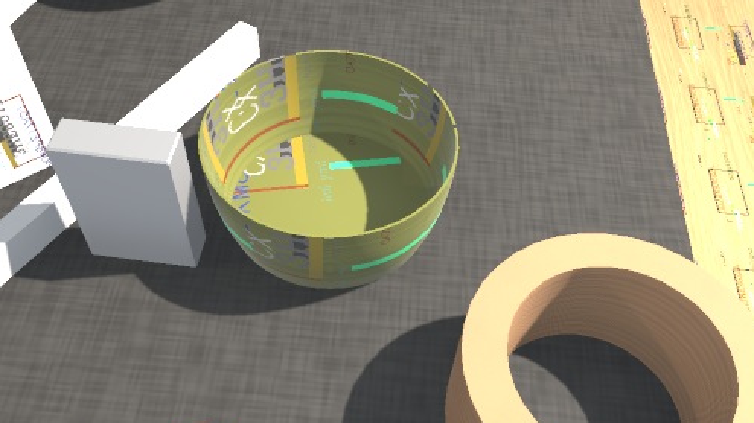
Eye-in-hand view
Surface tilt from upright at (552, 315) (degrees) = 0 deg
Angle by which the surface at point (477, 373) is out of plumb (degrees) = 90 deg
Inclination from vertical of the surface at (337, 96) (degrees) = 10 deg
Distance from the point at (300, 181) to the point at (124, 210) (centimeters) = 8.4 centimeters
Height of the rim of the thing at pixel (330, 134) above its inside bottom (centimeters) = 4.3 centimeters
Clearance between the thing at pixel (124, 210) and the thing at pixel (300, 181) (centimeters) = 0.5 centimeters
